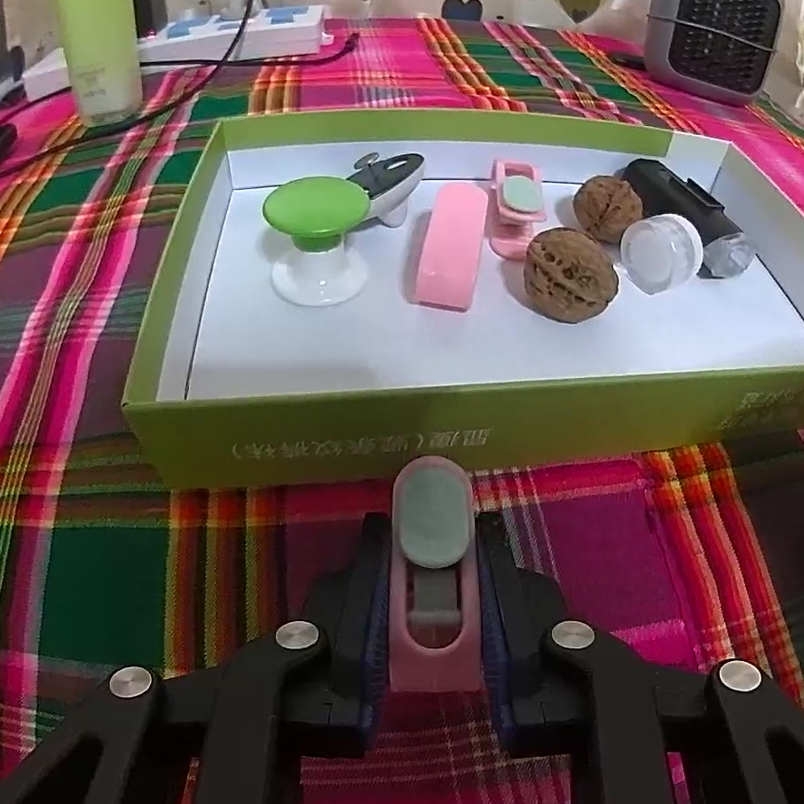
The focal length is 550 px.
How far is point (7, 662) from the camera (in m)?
0.09
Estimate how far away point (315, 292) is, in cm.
17.3
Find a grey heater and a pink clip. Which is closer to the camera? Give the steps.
Grey heater: pixel (714, 9), depth ≈ 30.8 cm
Pink clip: pixel (453, 241), depth ≈ 16.4 cm
Compare the depths: 16.4 < 30.8
Closer to the camera: pink clip
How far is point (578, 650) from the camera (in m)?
0.07
